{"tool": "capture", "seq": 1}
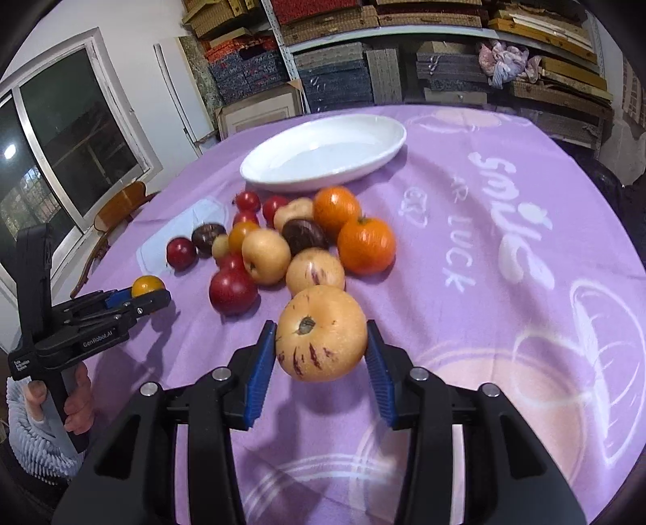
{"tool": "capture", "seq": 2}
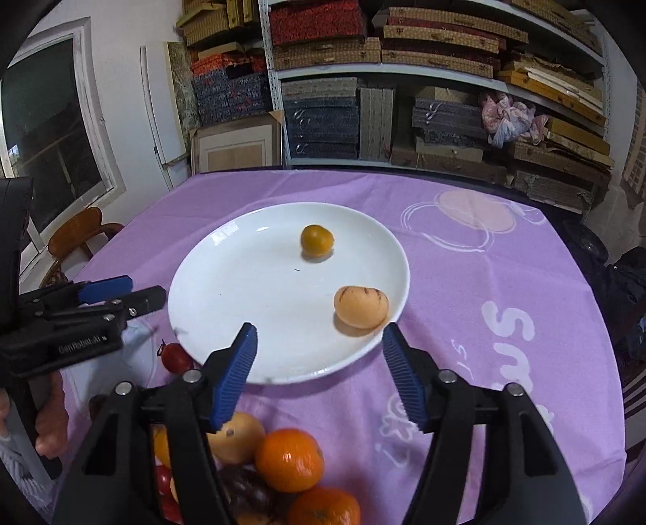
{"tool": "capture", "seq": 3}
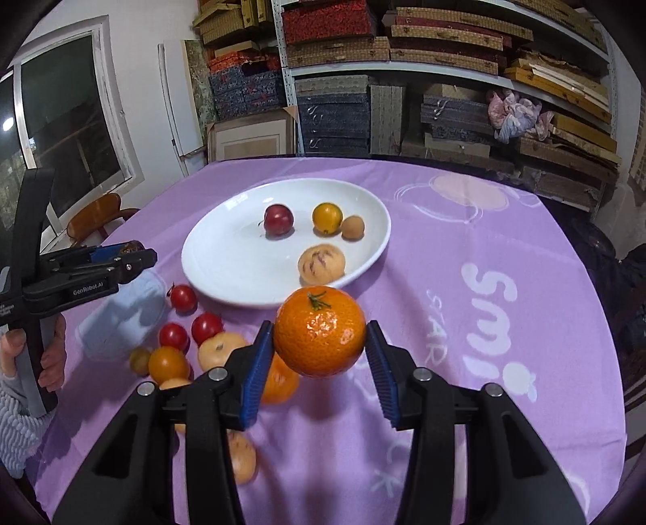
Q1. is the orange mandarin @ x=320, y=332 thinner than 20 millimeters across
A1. no

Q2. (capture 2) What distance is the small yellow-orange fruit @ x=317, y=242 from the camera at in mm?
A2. About 282 millimeters.

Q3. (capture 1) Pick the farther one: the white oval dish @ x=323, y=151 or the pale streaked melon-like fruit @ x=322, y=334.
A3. The white oval dish is further away.

